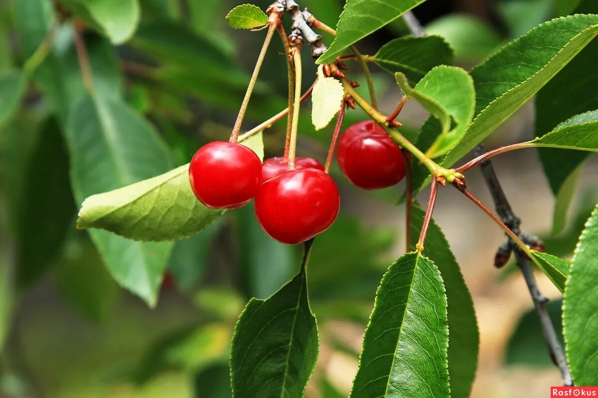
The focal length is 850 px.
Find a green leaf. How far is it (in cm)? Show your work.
Pixel: (116, 166)
Opposite edges: (98, 96), (150, 304)
Span in the image = sqrt((150 - 98)^2 + (304 - 96)^2) = 214 px
Physical span: about 7.0 cm
Distance = focal length * physical span / span in the image = 850 * 7.0 / 214 = 27.8 cm
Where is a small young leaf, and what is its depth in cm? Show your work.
Pixel: (152, 207)
Opposite edges: (77, 225), (262, 154)
Span in the image = sqrt((262 - 77)^2 + (225 - 154)^2) = 198 px
Physical span: about 4.8 cm
Distance = focal length * physical span / span in the image = 850 * 4.8 / 198 = 20.6 cm
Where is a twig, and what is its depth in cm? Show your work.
Pixel: (526, 270)
Opposite edges: (479, 145), (569, 385)
Span in the image = sqrt((569 - 479)^2 + (385 - 145)^2) = 256 px
Physical span: about 6.9 cm
Distance = focal length * physical span / span in the image = 850 * 6.9 / 256 = 22.9 cm
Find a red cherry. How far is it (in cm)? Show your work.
Pixel: (297, 205)
Opposite edges: (257, 219), (338, 190)
Span in the image = sqrt((338 - 257)^2 + (219 - 190)^2) = 86 px
Physical span: about 1.9 cm
Distance = focal length * physical span / span in the image = 850 * 1.9 / 86 = 18.8 cm
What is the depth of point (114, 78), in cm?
31.5
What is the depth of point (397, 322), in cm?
19.1
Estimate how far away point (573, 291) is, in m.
0.175
